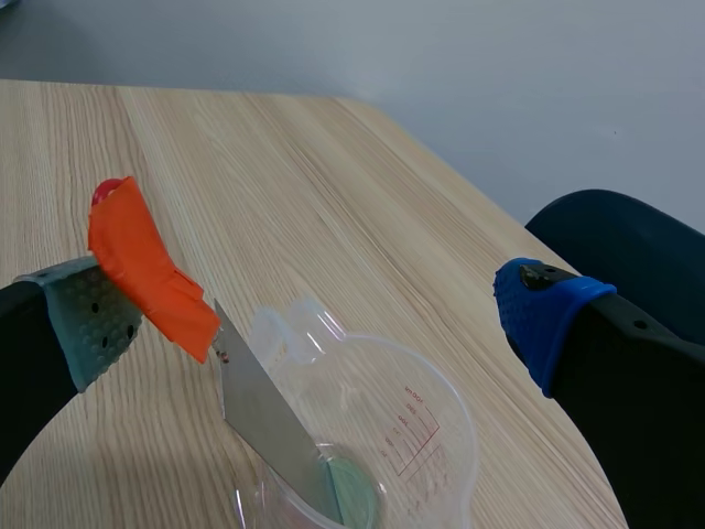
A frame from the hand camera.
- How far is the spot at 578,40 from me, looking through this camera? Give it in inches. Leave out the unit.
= 25.7
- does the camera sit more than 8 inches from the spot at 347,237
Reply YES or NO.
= YES
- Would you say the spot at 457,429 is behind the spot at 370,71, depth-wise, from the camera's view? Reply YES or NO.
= NO
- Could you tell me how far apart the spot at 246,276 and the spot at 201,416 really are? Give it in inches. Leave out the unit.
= 5.0
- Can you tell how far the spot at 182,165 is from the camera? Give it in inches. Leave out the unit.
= 17.8
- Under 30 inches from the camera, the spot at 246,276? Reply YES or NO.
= YES
